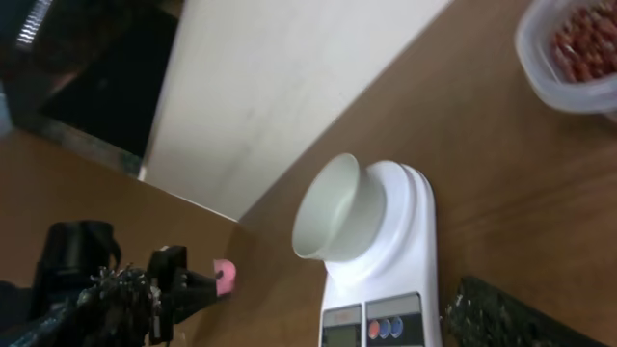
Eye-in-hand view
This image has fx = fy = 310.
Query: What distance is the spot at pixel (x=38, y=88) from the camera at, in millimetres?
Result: 1008 millimetres
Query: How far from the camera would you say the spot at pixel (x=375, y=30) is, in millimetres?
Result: 555 millimetres
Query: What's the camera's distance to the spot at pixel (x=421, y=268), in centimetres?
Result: 25.9 centimetres
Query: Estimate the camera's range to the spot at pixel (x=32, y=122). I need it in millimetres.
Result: 1012 millimetres
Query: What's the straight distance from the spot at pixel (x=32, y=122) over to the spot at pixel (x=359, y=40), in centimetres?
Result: 108.7 centimetres
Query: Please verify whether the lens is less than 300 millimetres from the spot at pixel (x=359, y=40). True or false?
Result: false
